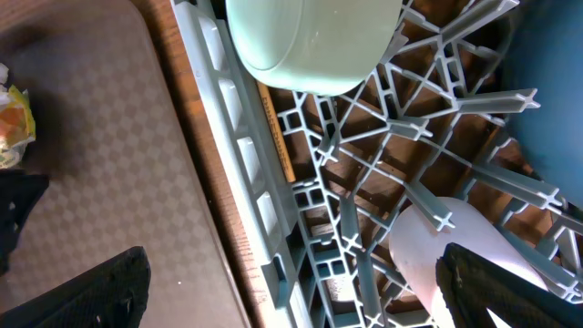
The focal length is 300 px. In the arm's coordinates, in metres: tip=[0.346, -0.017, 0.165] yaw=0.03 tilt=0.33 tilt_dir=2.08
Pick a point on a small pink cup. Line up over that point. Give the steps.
Small pink cup: at (422, 244)
Going straight down, the gripper lands at: (319, 179)
Error right in the image ≈ 0.069 m
Error up in the image ≈ -0.029 m
Image right, in the arm's axes = (cos(yaw), sin(yaw)) = (cos(0.03), sin(0.03)) = (1.000, 0.030)
Image up, in the arm's axes = (-sin(yaw), cos(yaw)) = (-0.030, 1.000)
Move = error right · image right + error up · image up = 0.069 · (1.000, 0.030) + (-0.029) · (-0.030, 1.000) = (0.070, -0.027) m
Goal = tip + move = (0.346, -0.017) + (0.070, -0.027) = (0.416, -0.044) m
Distance to move = √(0.070² + (-0.027)²) = 0.075 m
Lined up to begin with (within 0.02 m)? 0.075 ≥ 0.02, so no
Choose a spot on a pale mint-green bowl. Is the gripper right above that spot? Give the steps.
Pale mint-green bowl: at (310, 41)
Going straight down, the gripper lands at: (319, 179)
Error right in the image ≈ 0.000 m
Error up in the image ≈ 0.088 m
Image right, in the arm's axes = (cos(yaw), sin(yaw)) = (cos(0.03), sin(0.03)) = (1.000, 0.030)
Image up, in the arm's axes = (-sin(yaw), cos(yaw)) = (-0.030, 1.000)
Move = error right · image right + error up · image up = 0.000 · (1.000, 0.030) + 0.088 · (-0.030, 1.000) = (-0.003, 0.088) m
Goal = tip + move = (0.346, -0.017) + (-0.003, 0.088) = (0.343, 0.071) m
Distance to move = √((-0.003)² + 0.088²) = 0.088 m
Lined up (within 0.02 m)? 0.088 ≥ 0.02, so no
